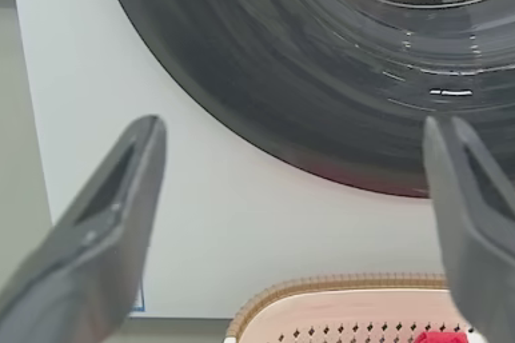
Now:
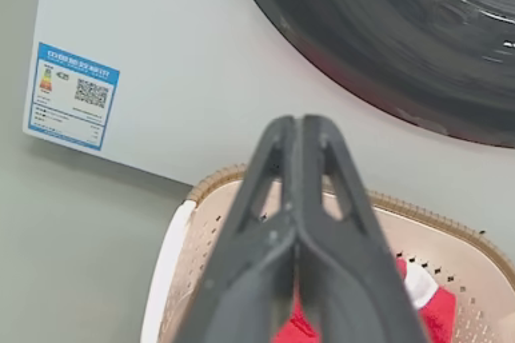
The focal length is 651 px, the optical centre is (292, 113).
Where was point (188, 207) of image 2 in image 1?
out of view
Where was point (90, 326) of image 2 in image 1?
out of view
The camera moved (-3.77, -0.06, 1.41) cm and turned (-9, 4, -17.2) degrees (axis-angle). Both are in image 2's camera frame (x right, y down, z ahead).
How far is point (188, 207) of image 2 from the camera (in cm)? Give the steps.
In image 1: out of view, so can't triangulate
Depth by eye ≈ 46.5 cm
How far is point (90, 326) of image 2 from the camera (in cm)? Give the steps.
In image 1: out of view, so can't triangulate
Depth by eye ≈ 53.8 cm
